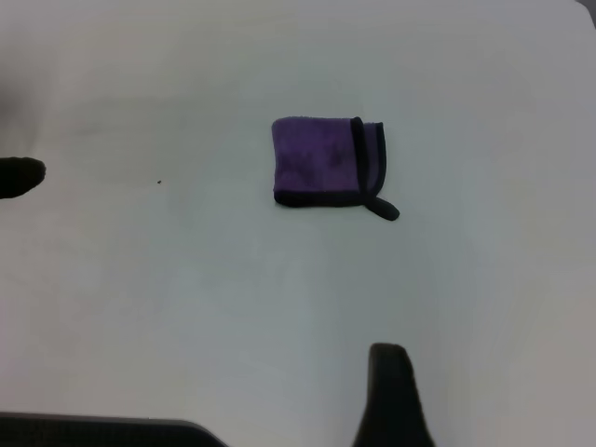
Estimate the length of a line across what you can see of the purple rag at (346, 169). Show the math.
Real size: about 11.5 cm
Edge pixels: (276, 169), (386, 169)
Size in pixels = 386 - 276 = 110 px
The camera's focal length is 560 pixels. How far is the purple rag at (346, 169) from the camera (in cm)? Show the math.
Distance from the camera = focal length * real size / size in pixels = 560 * 11.5 / 110 = 58.5 cm
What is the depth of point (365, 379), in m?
0.478
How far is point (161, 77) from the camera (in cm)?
68.2
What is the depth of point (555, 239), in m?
0.552
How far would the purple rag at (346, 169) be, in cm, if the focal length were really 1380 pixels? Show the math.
Distance from the camera = focal length * real size / size in pixels = 1380 * 11.5 / 110 = 144.3 cm
